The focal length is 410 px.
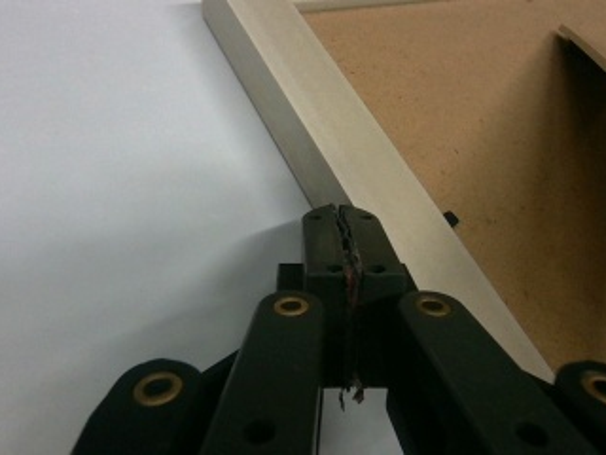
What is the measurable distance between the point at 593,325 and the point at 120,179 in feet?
0.482

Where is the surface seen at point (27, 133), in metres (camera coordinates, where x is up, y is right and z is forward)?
(0.027, -0.078, 0.115)

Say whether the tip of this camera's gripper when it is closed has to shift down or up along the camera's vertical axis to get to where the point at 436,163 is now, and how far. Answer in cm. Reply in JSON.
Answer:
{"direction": "up", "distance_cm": 3.1}

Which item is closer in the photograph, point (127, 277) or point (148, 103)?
point (127, 277)

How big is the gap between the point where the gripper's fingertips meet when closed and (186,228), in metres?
0.041

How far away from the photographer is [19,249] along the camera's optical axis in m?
0.099

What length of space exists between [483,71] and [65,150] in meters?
0.174

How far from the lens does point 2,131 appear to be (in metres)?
0.113

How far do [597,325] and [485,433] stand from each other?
0.104 metres

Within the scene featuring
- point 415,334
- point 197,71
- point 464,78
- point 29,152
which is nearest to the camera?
point 415,334

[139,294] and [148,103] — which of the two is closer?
[139,294]

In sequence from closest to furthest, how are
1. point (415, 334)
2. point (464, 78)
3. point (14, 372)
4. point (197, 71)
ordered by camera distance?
point (415, 334)
point (14, 372)
point (197, 71)
point (464, 78)

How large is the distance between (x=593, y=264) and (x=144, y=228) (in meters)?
0.149

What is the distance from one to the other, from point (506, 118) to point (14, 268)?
184 millimetres

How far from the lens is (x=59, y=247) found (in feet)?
0.334

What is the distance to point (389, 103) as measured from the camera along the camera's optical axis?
0.532ft

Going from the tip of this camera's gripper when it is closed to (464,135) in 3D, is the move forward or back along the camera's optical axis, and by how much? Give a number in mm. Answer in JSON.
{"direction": "forward", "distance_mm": 51}

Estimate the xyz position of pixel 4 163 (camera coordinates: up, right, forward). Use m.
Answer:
(0.017, -0.080, 0.109)

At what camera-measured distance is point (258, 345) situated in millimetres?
62

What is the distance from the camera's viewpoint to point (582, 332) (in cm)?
12.1

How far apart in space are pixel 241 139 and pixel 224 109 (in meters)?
0.013

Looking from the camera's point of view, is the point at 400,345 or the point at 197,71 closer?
the point at 400,345

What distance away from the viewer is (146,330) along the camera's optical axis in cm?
9.7

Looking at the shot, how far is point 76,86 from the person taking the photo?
0.417ft

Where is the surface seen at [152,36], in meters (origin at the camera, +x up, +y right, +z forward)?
(0.068, -0.054, 0.145)

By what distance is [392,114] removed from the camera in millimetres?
159

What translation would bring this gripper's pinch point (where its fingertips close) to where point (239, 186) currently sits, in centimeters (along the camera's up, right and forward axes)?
(2.0, -2.8, 1.1)
